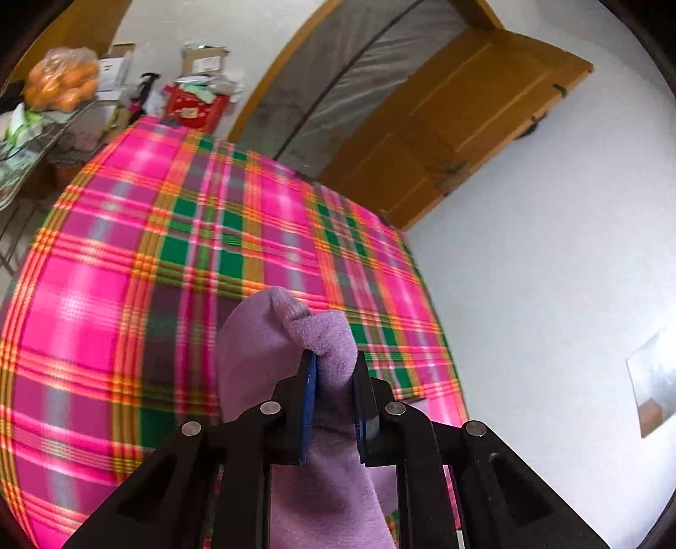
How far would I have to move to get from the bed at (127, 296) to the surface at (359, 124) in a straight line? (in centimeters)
201.2 cm
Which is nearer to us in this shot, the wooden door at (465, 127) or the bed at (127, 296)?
the bed
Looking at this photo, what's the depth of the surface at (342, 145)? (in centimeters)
185.0 cm
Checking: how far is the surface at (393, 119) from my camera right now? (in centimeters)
140.6 cm
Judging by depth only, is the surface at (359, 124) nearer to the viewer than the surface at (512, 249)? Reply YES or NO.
NO
